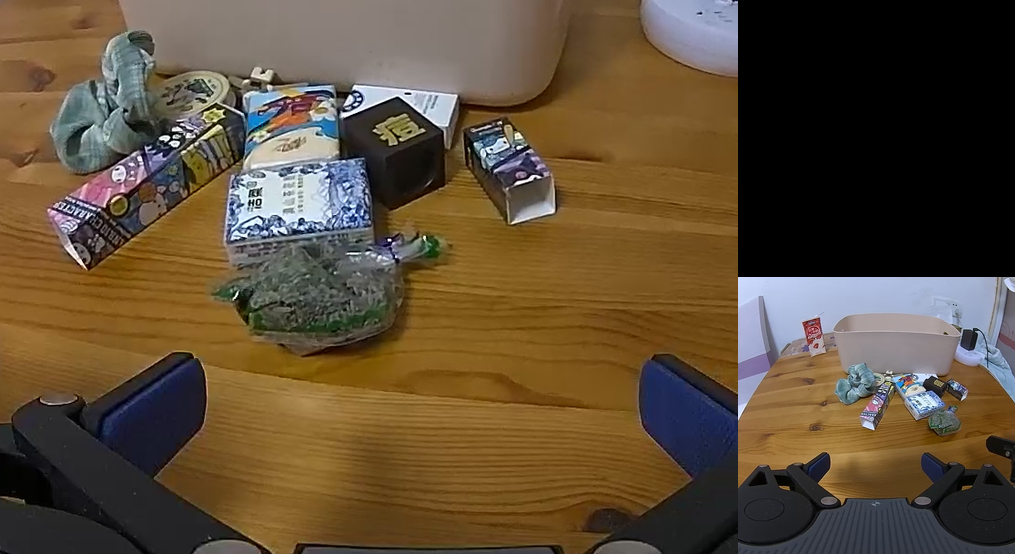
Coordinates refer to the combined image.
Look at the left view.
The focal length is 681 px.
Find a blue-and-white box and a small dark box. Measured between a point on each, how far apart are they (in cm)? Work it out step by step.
Blue-and-white box: pixel (297, 204), depth ≈ 29.0 cm
Small dark box: pixel (511, 167), depth ≈ 30.3 cm
Offset in the image plane ≈ 9.5 cm
Depth offset = 30.3 − 29.0 = 1.3 cm
Total distance = √(offset in the image plane² + depth offset²) = √(9.5² + 1.3²) = 9.6 cm
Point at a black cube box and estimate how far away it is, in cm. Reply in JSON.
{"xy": [393, 149], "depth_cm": 30.2}
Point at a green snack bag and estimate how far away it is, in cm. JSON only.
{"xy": [314, 295], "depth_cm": 24.3}
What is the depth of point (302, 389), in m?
0.245
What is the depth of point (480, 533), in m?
0.199
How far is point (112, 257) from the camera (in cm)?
30.0
